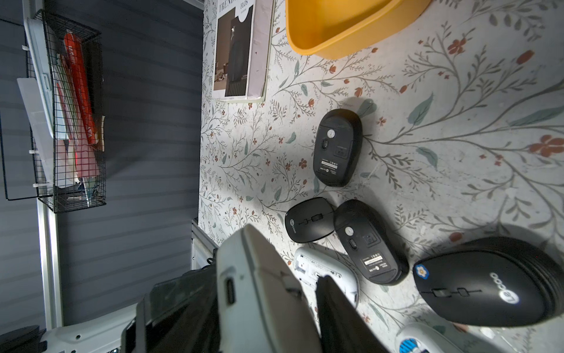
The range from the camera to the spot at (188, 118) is 69 cm.
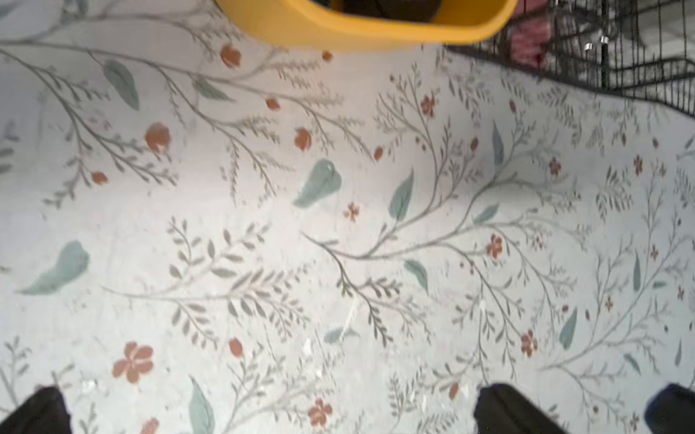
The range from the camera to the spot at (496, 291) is 32 cm.
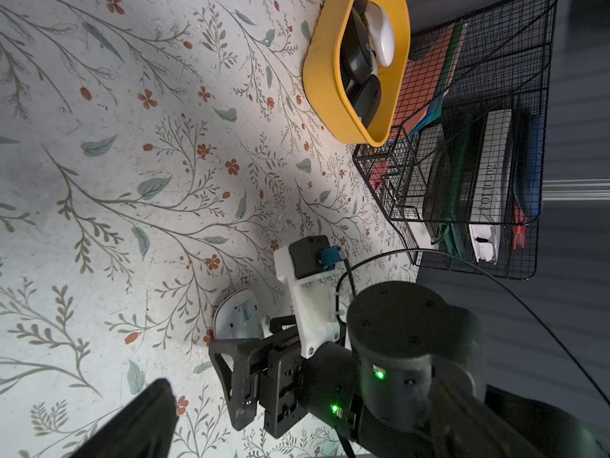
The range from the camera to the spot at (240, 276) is 31 cm.
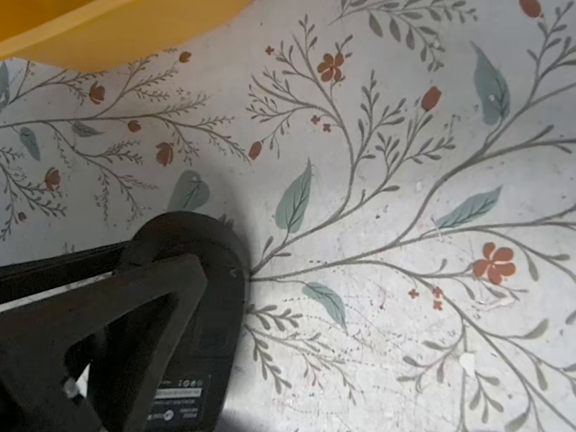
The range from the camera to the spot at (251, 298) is 23 cm.
